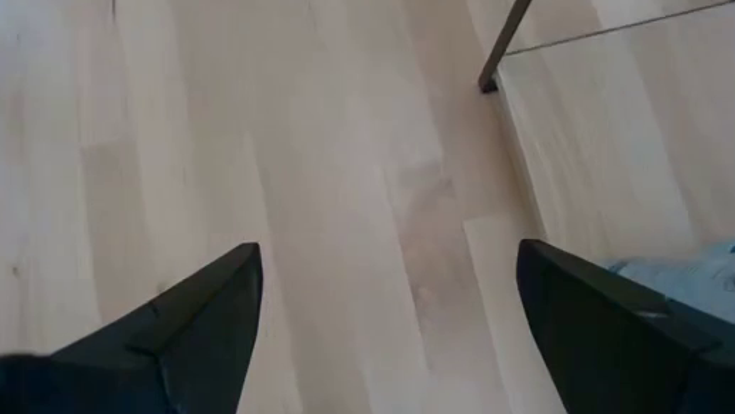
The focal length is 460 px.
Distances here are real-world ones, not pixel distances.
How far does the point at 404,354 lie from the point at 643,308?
0.892 feet

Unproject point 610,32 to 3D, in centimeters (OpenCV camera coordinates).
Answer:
(16.2, -11.6, 31.0)

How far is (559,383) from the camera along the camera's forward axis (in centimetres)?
9.1

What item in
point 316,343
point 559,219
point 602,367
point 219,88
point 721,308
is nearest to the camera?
point 602,367

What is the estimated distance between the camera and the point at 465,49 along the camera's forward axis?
1.174 feet

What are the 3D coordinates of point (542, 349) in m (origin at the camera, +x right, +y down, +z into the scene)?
(0.036, 0.029, 0.097)

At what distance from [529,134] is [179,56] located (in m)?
0.277

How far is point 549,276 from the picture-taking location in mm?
92

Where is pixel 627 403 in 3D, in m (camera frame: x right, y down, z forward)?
(0.039, 0.030, 0.072)

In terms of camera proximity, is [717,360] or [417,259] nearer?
[717,360]

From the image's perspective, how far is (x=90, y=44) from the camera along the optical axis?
37.2cm

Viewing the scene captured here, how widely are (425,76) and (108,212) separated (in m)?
0.269

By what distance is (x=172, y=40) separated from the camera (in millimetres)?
369

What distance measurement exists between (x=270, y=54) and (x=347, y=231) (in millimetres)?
155

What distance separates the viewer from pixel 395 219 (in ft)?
1.122

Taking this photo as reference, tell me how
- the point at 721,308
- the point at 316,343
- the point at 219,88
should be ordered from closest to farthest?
the point at 721,308, the point at 316,343, the point at 219,88

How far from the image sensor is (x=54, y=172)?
0.357m

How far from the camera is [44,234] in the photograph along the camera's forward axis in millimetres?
350

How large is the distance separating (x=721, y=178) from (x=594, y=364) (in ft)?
0.928

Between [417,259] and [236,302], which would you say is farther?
[417,259]

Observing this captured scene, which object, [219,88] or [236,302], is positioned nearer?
[236,302]

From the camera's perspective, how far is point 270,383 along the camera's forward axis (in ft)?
1.079

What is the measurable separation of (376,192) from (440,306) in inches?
3.69
